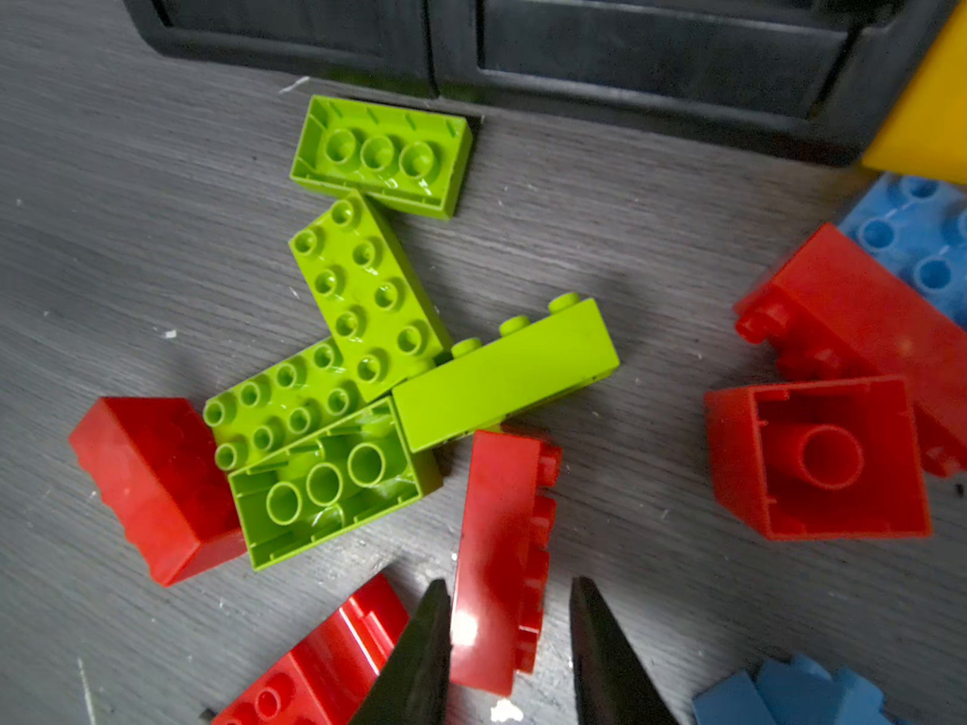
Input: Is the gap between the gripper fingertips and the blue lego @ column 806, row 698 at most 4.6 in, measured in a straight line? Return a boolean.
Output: True
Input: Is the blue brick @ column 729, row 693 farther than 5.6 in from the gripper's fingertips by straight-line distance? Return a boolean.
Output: False
